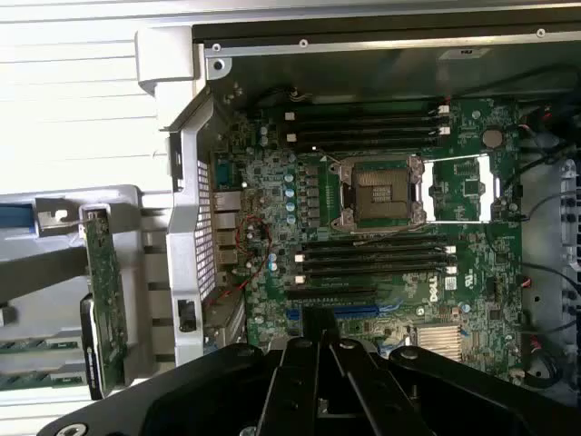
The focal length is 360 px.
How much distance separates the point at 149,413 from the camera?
7.6cm

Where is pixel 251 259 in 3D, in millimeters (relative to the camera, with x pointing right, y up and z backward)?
(-38, -37, -358)

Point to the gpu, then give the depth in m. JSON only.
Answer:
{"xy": [105, 300], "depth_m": 0.316}

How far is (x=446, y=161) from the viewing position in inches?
13.99

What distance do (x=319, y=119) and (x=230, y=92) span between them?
0.110 m

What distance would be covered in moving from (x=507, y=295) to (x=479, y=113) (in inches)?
7.35

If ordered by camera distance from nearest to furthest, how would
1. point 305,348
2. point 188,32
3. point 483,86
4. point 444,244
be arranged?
point 305,348
point 188,32
point 483,86
point 444,244

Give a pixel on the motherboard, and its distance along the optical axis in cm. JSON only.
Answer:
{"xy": [391, 191], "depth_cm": 35.4}

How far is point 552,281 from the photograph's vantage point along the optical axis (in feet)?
1.229

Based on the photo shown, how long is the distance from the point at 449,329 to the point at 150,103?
387 mm

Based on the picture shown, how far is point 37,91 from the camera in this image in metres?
0.371

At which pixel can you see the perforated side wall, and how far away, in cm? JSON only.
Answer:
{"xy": [195, 208], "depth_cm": 22.0}

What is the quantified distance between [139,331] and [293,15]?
1.203ft

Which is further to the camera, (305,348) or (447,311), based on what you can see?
(447,311)

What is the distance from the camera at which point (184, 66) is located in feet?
0.660

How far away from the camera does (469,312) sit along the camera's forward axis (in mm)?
362

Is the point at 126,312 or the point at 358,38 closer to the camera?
the point at 358,38

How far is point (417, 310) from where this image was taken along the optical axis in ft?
1.189

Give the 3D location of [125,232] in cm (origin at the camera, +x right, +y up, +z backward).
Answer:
(-17.3, -1.1, -37.4)

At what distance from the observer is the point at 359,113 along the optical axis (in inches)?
13.88
